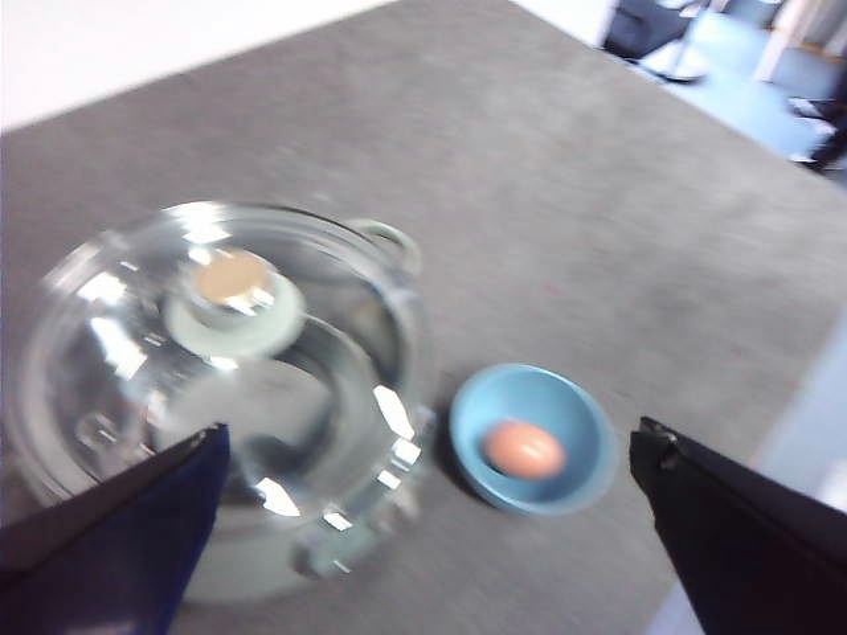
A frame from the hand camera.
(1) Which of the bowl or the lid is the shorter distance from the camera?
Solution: the lid
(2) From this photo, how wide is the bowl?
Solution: Roughly 13.0 cm.
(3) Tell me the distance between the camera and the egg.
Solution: 47.5 cm.
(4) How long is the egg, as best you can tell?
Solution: My estimate is 6.5 cm.
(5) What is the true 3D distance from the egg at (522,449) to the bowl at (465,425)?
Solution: About 4.8 cm apart.
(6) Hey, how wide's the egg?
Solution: Around 4.4 cm across.
